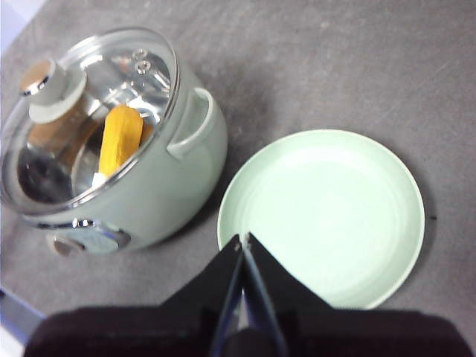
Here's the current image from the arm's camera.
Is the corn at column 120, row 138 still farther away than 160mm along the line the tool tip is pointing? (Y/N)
Y
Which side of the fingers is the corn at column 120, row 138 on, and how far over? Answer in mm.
Left by 142mm
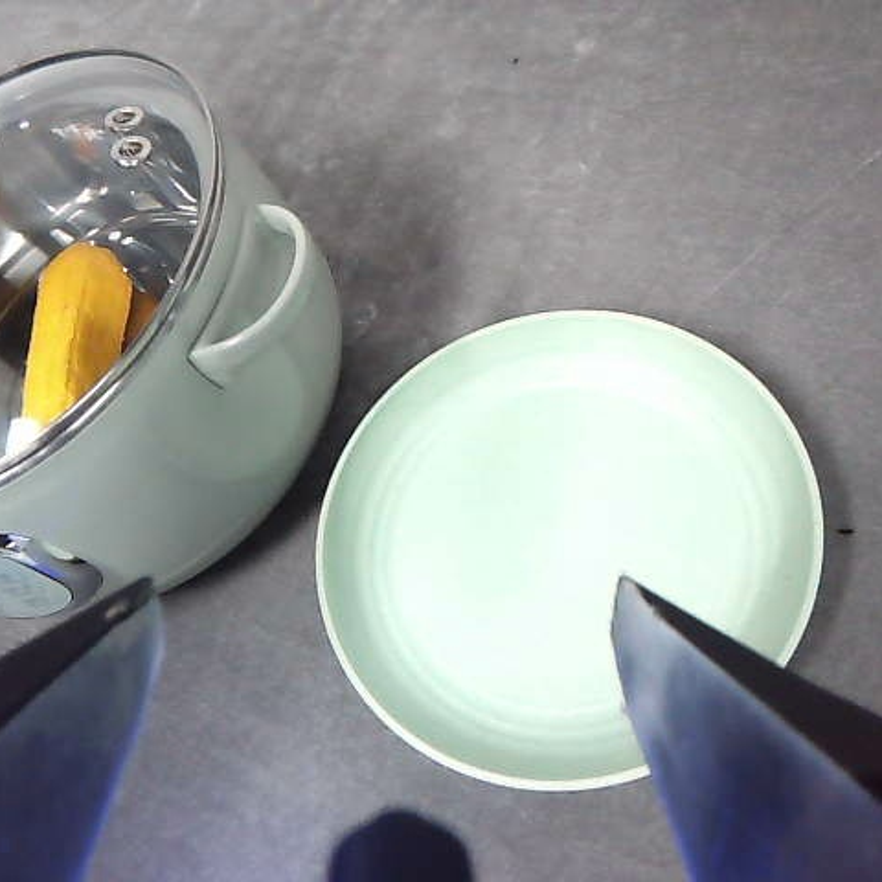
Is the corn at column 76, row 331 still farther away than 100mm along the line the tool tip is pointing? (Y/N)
Y
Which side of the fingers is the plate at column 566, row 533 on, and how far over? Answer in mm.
Right by 77mm
